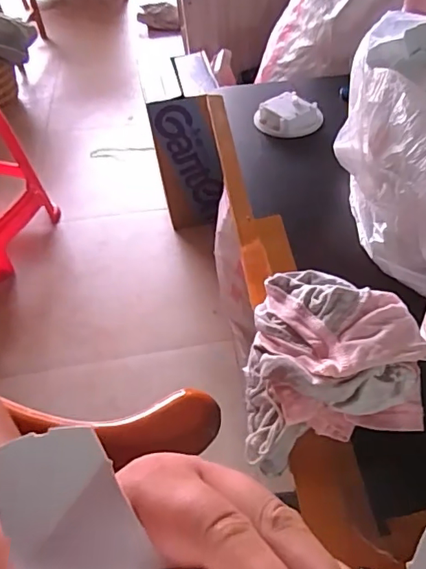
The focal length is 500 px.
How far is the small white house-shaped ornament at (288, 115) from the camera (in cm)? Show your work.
Opposite edges: (253, 116), (323, 116)
True size ~ 8.7 cm
Size in the image = 323 - 253 = 70 px
Distance = focal length * true size / size in the image = 500 * 8.7 / 70 = 62.1 cm
